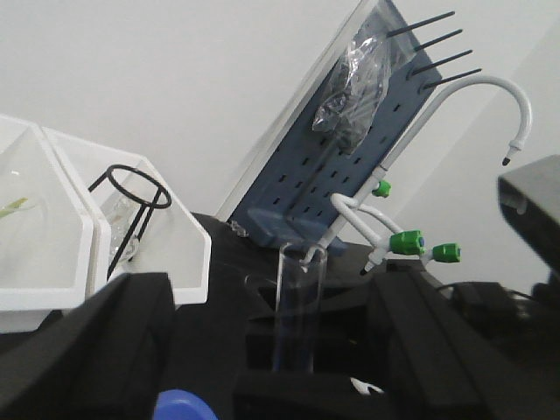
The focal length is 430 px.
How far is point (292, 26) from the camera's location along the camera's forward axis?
30.55 inches

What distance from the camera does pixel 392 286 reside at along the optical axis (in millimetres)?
102

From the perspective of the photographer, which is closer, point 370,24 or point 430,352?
point 430,352

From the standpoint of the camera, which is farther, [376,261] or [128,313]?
[376,261]

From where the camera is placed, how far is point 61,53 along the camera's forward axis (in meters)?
0.562

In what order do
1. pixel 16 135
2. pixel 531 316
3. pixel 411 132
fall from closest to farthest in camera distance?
pixel 531 316, pixel 16 135, pixel 411 132

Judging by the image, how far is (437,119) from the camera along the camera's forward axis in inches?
50.97

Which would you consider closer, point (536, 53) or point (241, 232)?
point (241, 232)

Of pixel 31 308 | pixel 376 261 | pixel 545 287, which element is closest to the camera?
pixel 545 287

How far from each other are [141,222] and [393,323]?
510mm

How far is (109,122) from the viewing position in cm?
66.8

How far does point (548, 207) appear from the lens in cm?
14.2

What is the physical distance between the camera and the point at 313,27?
0.804m

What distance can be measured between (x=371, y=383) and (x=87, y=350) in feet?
0.545

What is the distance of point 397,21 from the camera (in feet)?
2.743

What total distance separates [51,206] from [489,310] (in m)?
0.384

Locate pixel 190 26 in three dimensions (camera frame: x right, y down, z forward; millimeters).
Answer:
(-119, -249, 651)

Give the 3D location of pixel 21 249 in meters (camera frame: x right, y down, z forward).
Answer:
(-0.230, 0.053, 0.405)

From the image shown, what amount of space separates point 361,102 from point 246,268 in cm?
38.5

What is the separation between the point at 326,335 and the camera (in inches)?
8.45

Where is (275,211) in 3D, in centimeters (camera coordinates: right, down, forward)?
(1.3, 4.3, 98.8)

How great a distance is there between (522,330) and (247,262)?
2.249 ft
